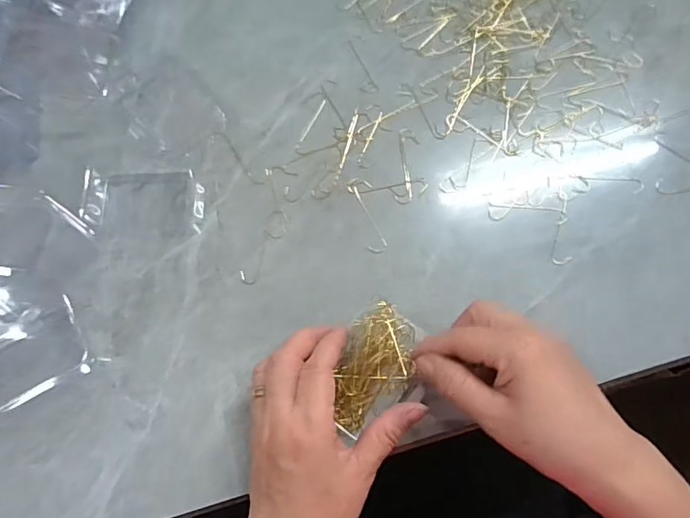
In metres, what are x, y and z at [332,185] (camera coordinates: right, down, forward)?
(-0.009, -0.058, 0.394)

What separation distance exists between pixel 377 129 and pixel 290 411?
0.806ft

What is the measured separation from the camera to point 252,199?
1.288 ft

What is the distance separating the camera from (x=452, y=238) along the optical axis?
373 mm

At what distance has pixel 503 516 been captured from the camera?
0.447 meters

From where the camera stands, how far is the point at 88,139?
417 millimetres

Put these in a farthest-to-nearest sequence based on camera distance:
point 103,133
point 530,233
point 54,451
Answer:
point 103,133 > point 530,233 > point 54,451

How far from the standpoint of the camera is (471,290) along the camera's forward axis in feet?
1.162

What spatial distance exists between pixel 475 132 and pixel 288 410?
10.79 inches

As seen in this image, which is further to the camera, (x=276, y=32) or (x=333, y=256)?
(x=276, y=32)

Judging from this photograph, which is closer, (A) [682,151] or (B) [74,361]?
(B) [74,361]

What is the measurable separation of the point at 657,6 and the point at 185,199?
47.5cm

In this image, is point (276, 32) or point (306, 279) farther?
point (276, 32)

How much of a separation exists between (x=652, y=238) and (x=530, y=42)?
209 millimetres

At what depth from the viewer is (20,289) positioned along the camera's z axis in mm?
367

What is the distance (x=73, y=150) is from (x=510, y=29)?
395 mm

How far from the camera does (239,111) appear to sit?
42.4 centimetres

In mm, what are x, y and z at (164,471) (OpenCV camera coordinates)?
(-117, 139, 320)

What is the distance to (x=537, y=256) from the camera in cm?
36.6

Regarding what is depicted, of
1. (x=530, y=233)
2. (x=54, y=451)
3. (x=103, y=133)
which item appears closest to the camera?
(x=54, y=451)

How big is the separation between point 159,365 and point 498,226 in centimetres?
27.0

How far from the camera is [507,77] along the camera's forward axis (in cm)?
42.9

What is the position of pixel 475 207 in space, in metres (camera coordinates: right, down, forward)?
(0.104, -0.040, 0.382)
